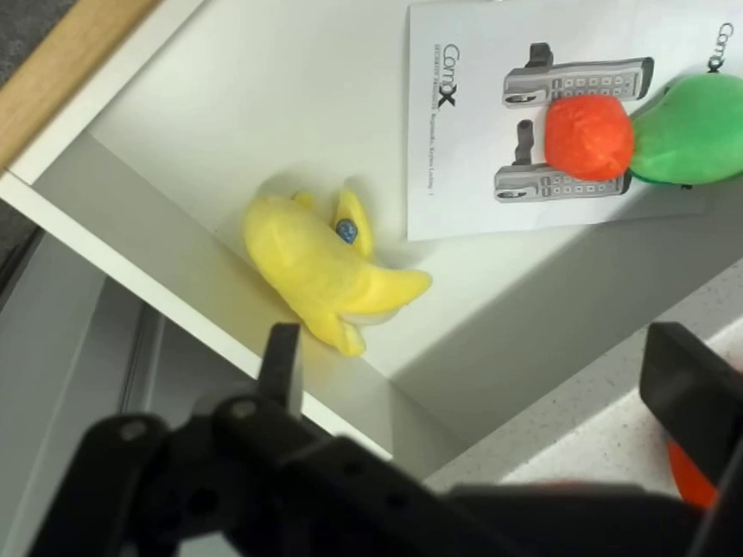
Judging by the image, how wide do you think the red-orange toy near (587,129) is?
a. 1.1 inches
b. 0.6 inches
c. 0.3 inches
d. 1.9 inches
d. 1.9 inches
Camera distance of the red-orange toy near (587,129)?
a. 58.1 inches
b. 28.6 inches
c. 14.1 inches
c. 14.1 inches
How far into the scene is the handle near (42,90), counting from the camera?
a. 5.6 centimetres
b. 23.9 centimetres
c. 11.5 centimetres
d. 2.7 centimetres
b. 23.9 centimetres
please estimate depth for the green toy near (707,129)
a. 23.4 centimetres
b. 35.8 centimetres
b. 35.8 centimetres
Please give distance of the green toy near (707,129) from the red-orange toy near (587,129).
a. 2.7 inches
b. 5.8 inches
a. 2.7 inches
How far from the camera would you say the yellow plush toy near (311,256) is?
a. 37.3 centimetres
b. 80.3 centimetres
a. 37.3 centimetres
